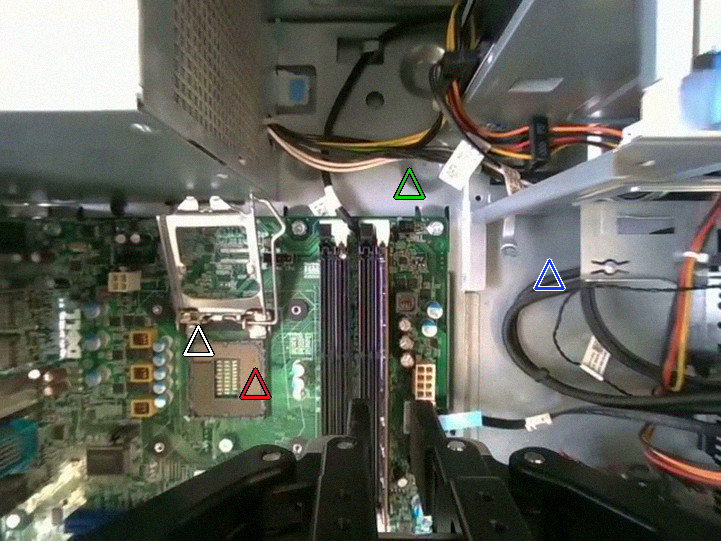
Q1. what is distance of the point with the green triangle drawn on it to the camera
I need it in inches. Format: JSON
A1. {"result_in": 9.7}

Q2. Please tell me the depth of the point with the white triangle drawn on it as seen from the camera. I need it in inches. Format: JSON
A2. {"result_in": 9.3}

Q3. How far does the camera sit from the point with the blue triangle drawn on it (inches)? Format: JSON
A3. {"result_in": 9.8}

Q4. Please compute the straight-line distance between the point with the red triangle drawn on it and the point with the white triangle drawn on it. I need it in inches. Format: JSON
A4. {"result_in": 1.5}

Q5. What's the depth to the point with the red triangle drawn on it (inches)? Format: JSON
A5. {"result_in": 9.3}

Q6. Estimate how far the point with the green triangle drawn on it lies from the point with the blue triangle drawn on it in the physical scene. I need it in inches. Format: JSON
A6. {"result_in": 3.7}

